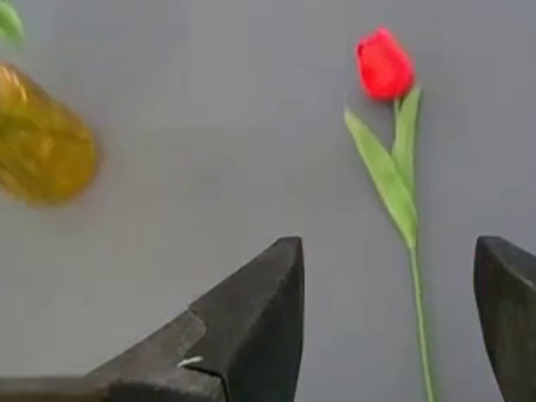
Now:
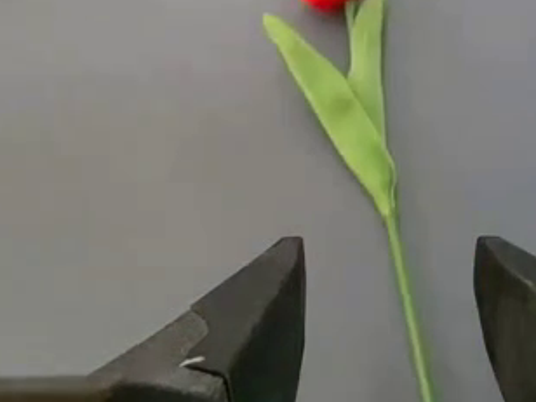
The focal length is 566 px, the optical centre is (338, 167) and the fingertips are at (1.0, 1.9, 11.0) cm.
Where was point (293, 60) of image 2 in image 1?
[361, 143]
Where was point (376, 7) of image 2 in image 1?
[414, 102]
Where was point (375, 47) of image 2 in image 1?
[411, 130]
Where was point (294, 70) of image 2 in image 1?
[361, 150]
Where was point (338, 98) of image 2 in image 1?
[387, 170]
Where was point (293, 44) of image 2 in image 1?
[361, 132]
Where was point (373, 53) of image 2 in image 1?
[409, 134]
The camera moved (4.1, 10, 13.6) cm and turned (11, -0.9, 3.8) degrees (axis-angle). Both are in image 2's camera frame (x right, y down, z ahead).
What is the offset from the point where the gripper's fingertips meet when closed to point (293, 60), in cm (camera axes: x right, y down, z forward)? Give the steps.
Same point in image 1: (361, 143)
Lens distortion: small
With the camera's turn undone = (361, 143) rotated by (-11, 0.9, -3.8) degrees = (372, 250)
Shift in y = 250 − 60 = 190 px
Pixels from centre = 250 − 167 = 83 px
Depth = (focal length × move down − pixels from centre × move ahead) / shift = (566 × 10 − 83 × 13.6) / 190 = (5660 − 1128.8) / 190 = 4531.2 / 190 = 23.8 cm
Right of the camera = (x − centre x) × depth / focal length = (293 − 338) × 23.8 / 566 = -1.9 cm
Down from the camera = (y − centre y) × depth / focal length = (60 − 167) × 23.8 / 566 = -4.5 cm
From the fingertips = (right, down, depth) − fingertips = (-1.9, -4.5, 23.8) − (1.0, 1.9, 11.0) = (-2.9, -6.4, 12.8) cm
Is that point where the fingertips would close? no
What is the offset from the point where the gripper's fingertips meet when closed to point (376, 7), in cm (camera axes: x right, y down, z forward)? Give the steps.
Same point in image 1: (414, 102)
Lens distortion: small
With the camera's turn undone = (414, 102) rotated by (-11, 0.9, -3.8) degrees = (422, 206)
Shift in y = 206 − 7 = 199 px
Pixels from centre = 206 − 167 = 39 px
Depth = (focal length × move down − pixels from centre × move ahead) / shift = (566 × 10 − 39 × 13.6) / 199 = (5660 − 530.4) / 199 = 5129.6 / 199 = 25.8 cm
Right of the camera = (x − centre x) × depth / focal length = (376 − 338) × 25.8 / 566 = 1.7 cm
Down from the camera = (y − centre y) × depth / focal length = (7 − 167) × 25.8 / 566 = -7.3 cm
From the fingertips = (right, down, depth) − fingertips = (1.7, -7.3, 25.8) − (1.0, 1.9, 11.0) = (0.7, -9.2, 14.8) cm
Is that point where the fingertips would close? no
